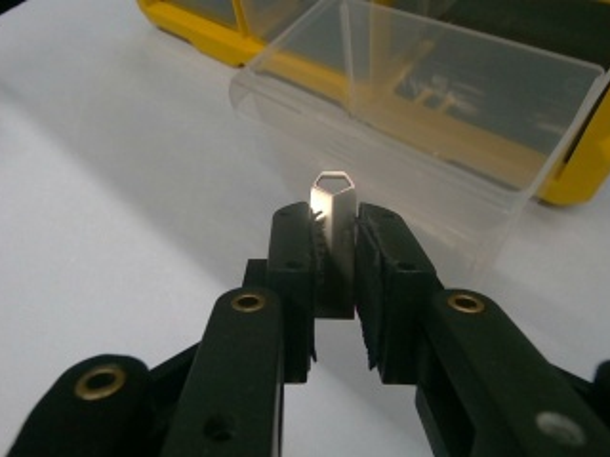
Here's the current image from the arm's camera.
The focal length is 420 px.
**Is the spot at (546, 92) less than 21cm away from where the picture was taken? Answer yes or no.**
yes

**does the spot at (410, 277) sit closer to the lens than the spot at (582, 336) does
Answer yes or no.**
yes

**I want to know how far the spot at (546, 92) is from the spot at (424, 115). Answer in cm. Roughly is fine.**
6

**From where the camera sits, does the spot at (424, 115) lie nearer than the spot at (290, 349)? Answer yes or no.**
no

